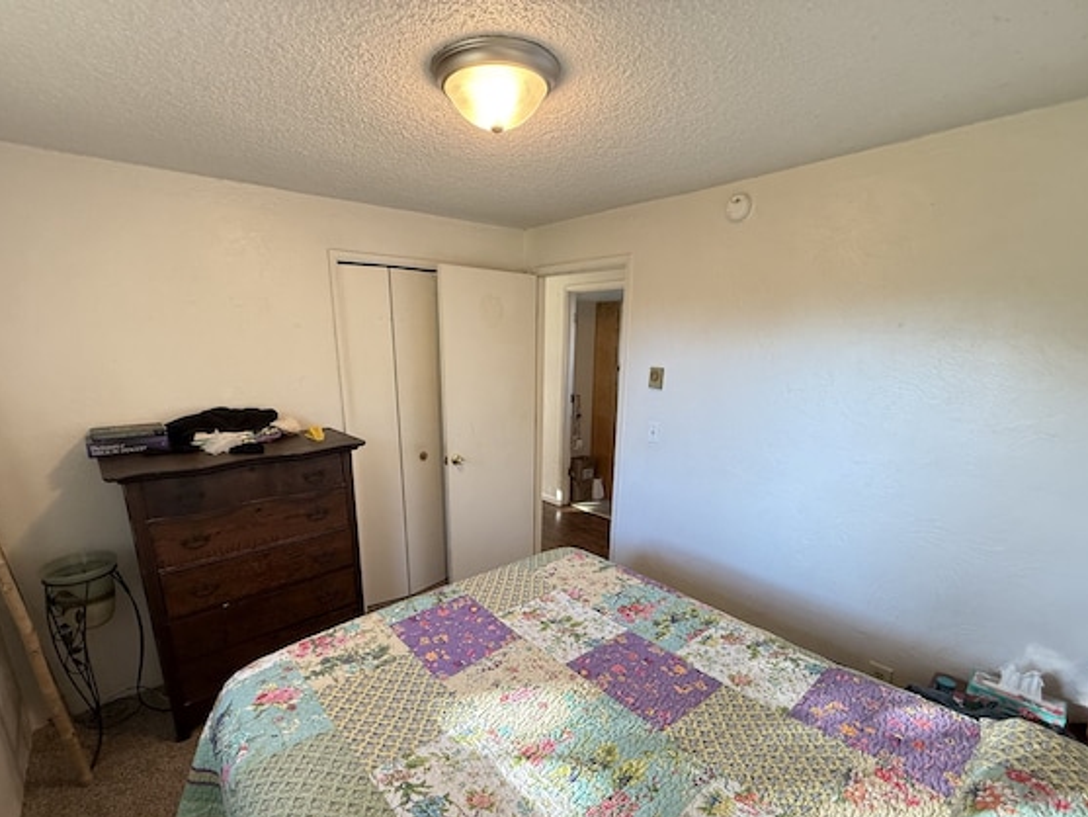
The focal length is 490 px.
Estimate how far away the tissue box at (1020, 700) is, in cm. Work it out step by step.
Edges: (968, 682), (1066, 721)
True size: about 34.0 cm
Apparent size = sqrt((1066 - 968)^2 + (721 - 682)^2) = 105 px
Distance = focal length * true size / apparent size = 490 * 34.0 / 105 = 158.7 cm
